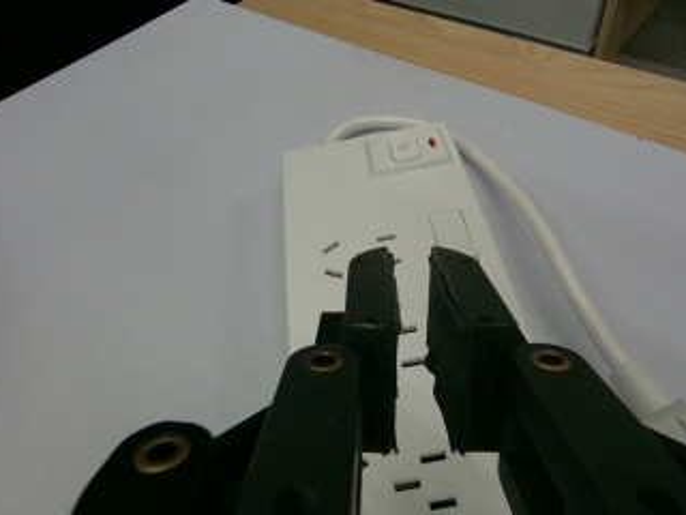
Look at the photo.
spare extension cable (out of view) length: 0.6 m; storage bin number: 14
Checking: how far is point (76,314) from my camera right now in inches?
roughly 9.1 inches
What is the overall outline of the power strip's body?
A long rectangle
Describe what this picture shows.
A black two-jawed gripper is held over a white power strip with a white cable, lying on a pale surface with a light wood edge behind it.
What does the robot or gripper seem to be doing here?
The gripper seems to be positioned over a power strip, perhaps to work with it or pick it up.
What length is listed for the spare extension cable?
The spare extension cable is listed as 0.6 m long.
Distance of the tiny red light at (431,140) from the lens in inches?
roughly 8.9 inches
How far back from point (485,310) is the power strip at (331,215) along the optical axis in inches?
roughly 5.1 inches
